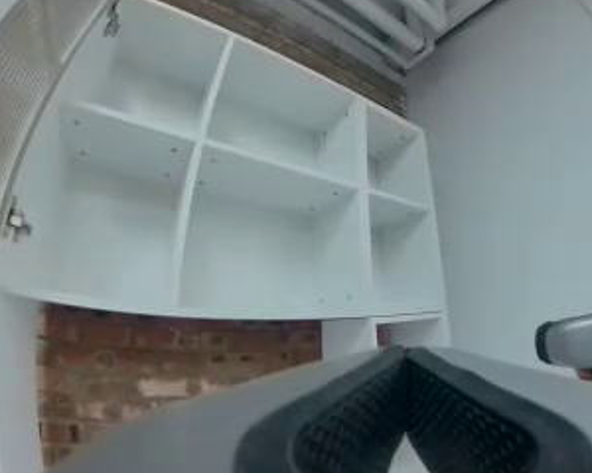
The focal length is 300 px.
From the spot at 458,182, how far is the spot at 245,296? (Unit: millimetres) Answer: about 978 mm
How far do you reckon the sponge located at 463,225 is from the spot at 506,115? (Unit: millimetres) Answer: I can't tell, because I don't see any sponge.
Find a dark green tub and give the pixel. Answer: The camera can't see the dark green tub from here.
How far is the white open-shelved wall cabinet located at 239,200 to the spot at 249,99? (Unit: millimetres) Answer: about 321 mm
